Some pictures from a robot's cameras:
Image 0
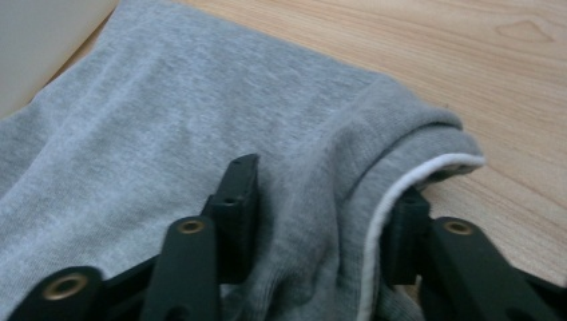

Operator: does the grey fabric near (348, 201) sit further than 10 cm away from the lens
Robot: no
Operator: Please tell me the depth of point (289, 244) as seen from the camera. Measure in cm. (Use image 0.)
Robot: about 7.2 cm
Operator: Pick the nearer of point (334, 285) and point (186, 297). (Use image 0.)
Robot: point (186, 297)
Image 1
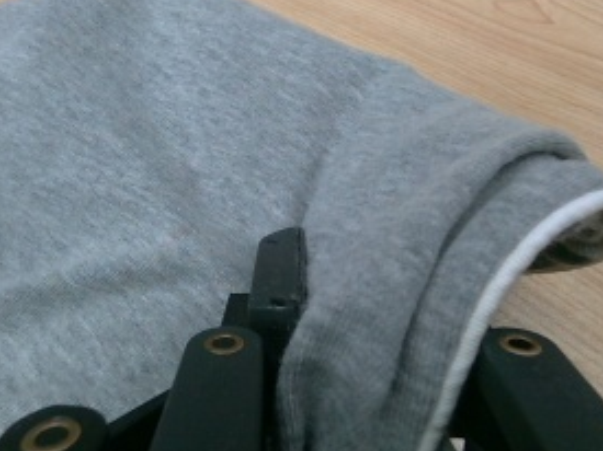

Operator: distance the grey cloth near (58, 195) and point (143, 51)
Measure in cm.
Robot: about 5.9 cm
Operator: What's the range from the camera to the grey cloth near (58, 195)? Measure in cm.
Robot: about 12.9 cm
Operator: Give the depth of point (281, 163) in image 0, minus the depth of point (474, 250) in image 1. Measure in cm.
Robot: 2.4 cm
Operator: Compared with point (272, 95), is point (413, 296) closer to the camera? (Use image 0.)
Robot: yes
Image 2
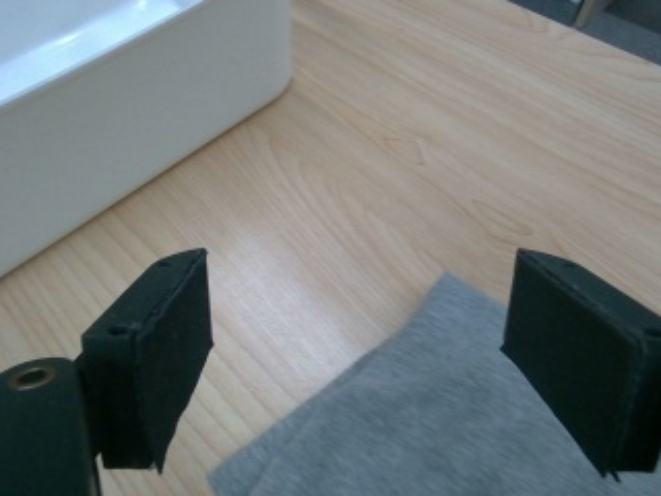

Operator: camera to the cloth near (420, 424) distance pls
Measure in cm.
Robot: about 16.8 cm
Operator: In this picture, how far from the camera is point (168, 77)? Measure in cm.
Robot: about 22.5 cm
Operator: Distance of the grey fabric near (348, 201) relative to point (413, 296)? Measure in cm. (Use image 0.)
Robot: about 3.2 cm
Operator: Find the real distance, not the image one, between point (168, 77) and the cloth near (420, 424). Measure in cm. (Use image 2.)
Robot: about 20.0 cm
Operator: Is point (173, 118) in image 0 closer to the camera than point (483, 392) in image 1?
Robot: no
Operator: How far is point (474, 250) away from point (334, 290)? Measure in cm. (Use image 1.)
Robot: about 2.2 cm
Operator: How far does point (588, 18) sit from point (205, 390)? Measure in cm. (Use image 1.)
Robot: about 18.1 cm
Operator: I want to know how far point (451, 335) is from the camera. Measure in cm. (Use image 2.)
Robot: about 18.8 cm
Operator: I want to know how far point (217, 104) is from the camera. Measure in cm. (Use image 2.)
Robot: about 26.5 cm
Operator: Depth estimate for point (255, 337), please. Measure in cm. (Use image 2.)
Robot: about 21.9 cm
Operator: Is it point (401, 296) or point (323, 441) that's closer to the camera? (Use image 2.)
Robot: point (323, 441)
